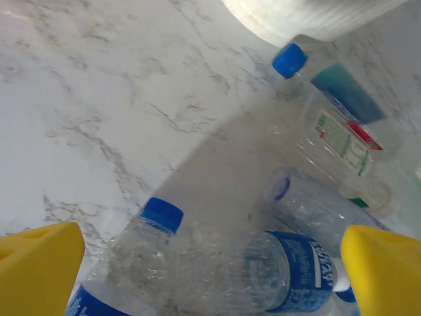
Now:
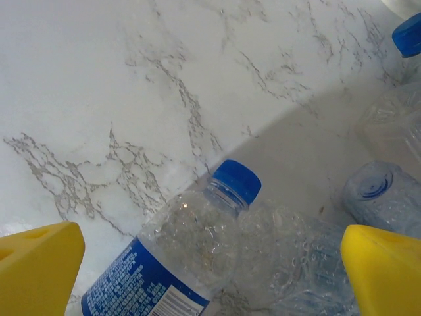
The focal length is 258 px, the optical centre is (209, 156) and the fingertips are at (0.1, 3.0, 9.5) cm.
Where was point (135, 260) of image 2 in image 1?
[79, 304]
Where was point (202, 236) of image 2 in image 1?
[139, 267]
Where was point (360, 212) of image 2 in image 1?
[276, 212]
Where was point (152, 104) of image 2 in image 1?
[78, 164]
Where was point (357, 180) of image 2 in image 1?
[269, 186]
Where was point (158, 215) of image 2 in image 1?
[102, 258]
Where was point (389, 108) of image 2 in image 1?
[283, 121]
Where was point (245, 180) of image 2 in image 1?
[166, 213]
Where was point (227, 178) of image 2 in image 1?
[152, 215]
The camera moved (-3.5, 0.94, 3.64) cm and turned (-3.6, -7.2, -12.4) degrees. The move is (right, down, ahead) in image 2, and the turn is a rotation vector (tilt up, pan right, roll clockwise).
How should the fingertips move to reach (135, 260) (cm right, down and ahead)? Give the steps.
In image 1: (79, 304)
Lens distortion: small
With the camera's turn undone = (79, 304) rotated by (3.6, 7.2, 12.4) degrees = (96, 251)
Parallax in x = 96 - 135 = -39 px
Pixels from centre = 96 - 209 = -113 px
Depth = (focal length * move right - pixels from centre * move ahead) / parallax = (258 * (-3.5) - (-113) * 3.64) / (-39) = (-903 - (-411.32)) / (-39) = -491.68 / (-39) = 12.6 cm
Right of the camera = (x - centre x) * depth / focal length = (135 - 209) * 12.6 / 258 = -3.6 cm
Down from the camera = (y - centre y) * depth / focal length = (260 - 156) * 12.6 / 258 = 5.1 cm
Offset = (right, down, depth) - fingertips = (-3.6, 5.1, 12.6) - (0.1, 3.0, 9.5) = (-3.7, 2.1, 3.1) cm
If I closed now, would that point be between the fingertips? no
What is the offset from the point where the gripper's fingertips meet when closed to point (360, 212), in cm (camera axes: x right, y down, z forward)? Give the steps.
In image 1: (276, 212)
Lens distortion: small
With the camera's turn undone = (276, 212) rotated by (3.6, 7.2, 12.4) degrees = (298, 214)
Parallax in x = 298 - 360 = -62 px
Pixels from centre = 298 - 209 = 89 px
Depth = (focal length * move right - pixels from centre * move ahead) / parallax = (258 * (-3.5) - 89 * 3.64) / (-62) = (-903 - 323.96) / (-62) = -1226.96 / (-62) = 19.8 cm
Right of the camera = (x - centre x) * depth / focal length = (360 - 209) * 19.8 / 258 = 11.6 cm
Down from the camera = (y - centre y) * depth / focal length = (212 - 156) * 19.8 / 258 = 4.3 cm
Offset = (right, down, depth) - fingertips = (11.6, 4.3, 19.8) - (0.1, 3.0, 9.5) = (11.5, 1.3, 10.3) cm
If I closed now, would that point be between the fingertips? no
